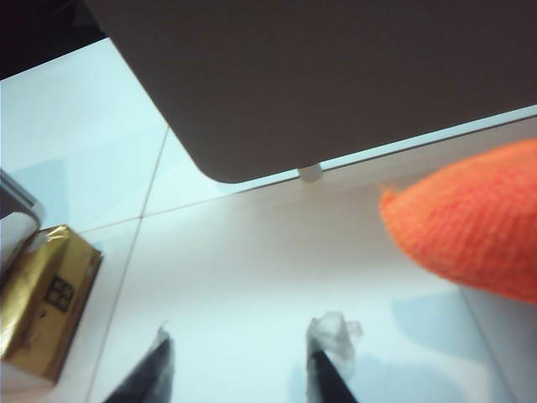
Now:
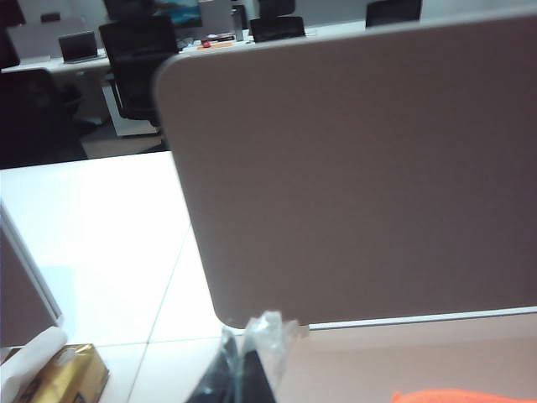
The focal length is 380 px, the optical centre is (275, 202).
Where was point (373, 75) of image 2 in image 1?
out of view
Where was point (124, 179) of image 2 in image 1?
[111, 59]
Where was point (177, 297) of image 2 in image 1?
[170, 166]
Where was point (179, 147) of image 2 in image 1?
out of view
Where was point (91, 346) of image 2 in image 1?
[64, 227]
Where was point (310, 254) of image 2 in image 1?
[294, 58]
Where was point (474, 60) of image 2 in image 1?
out of view
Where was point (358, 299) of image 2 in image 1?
[377, 115]
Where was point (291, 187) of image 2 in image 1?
out of view
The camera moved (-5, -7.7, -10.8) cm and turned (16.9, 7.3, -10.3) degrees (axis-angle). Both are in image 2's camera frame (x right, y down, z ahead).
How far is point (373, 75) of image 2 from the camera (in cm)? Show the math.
Match in image 1: out of view, so can't triangulate
Depth by eye ≈ 32.2 cm
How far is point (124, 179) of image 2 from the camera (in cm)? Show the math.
Match in image 1: (111, 59)
Lens distortion: small
Corrected for the turn = (111, 59) rotated by (-16.9, -7.3, 10.3) degrees = (84, 142)
Parallax in x = 84 − 124 = -40 px
Pixels from centre = 84 − 275 = -191 px
Depth = (focal length × move right − pixels from centre × move ahead) / parallax = (380 × (-5) − (-191) × (-10.8)) / (-40) = (-1900 − 2062.8) / (-40) = -3962.8 / (-40) = 99.1 cm
